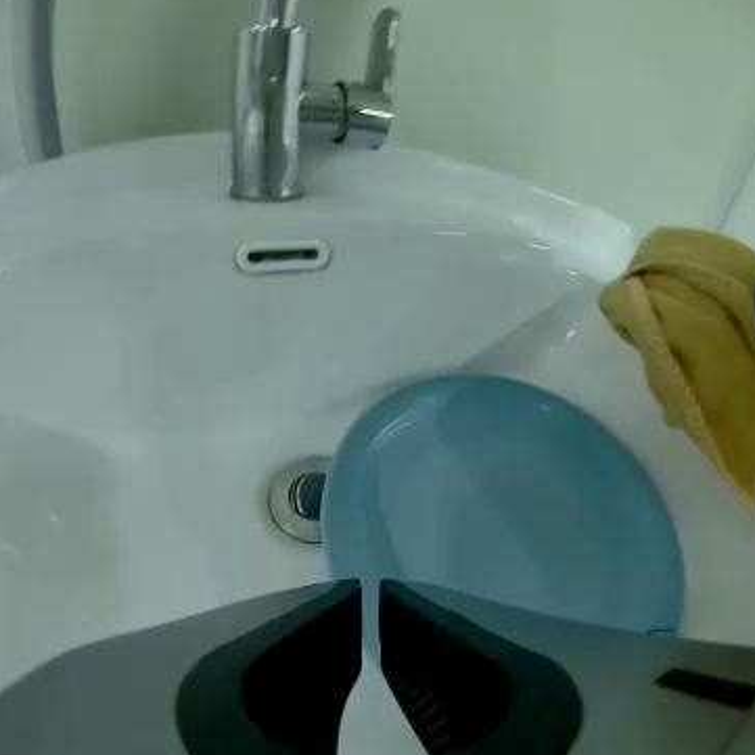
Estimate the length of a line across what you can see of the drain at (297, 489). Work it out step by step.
Real size ≈ 5.2 cm
Endpoints: (291, 536), (301, 459)
Size in the image = √((301 - 291)² + (536 - 459)²) = 78 px
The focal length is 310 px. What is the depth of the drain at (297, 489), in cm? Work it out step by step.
Distance = focal length · real size / size in the image = 310 · 5.2 / 78 = 20.7 cm
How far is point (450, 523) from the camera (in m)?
0.21
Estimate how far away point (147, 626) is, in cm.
13.2
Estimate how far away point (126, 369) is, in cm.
16.6
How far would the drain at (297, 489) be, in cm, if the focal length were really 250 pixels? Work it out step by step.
Distance = focal length · real size / size in the image = 250 · 5.2 / 78 = 16.7 cm
